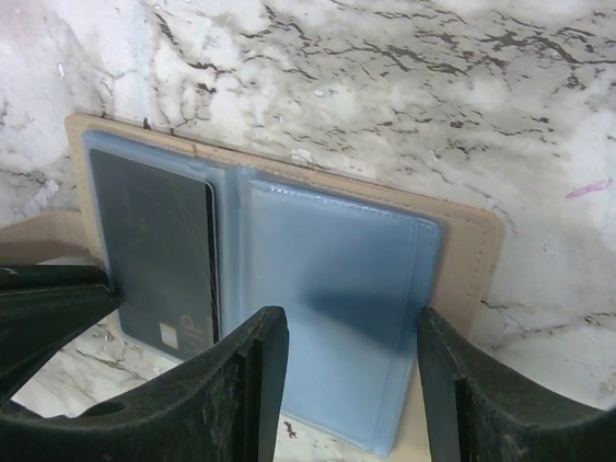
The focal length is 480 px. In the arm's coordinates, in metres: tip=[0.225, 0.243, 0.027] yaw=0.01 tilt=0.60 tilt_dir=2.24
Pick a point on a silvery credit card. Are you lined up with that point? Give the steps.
Silvery credit card: at (157, 214)
Where the gripper would land if it went straight down: (364, 302)
Gap right in the picture ~ -0.081 m
Gap up in the picture ~ 0.023 m
Picture right, in the arm's axes = (cos(yaw), sin(yaw)) = (cos(0.01), sin(0.01)) = (1.000, 0.010)
Picture up, in the arm's axes = (-sin(yaw), cos(yaw)) = (-0.010, 1.000)
Move = gap right * picture right + gap up * picture up = -0.081 * (1.000, 0.010) + 0.023 * (-0.010, 1.000) = (-0.081, 0.022) m
Goal = tip + move = (0.225, 0.243) + (-0.081, 0.022) = (0.144, 0.265) m
Length of the move = sqrt((-0.081)**2 + 0.022**2) = 0.084 m
Lined up (within 0.02 m)? 0.084 >= 0.02, so no
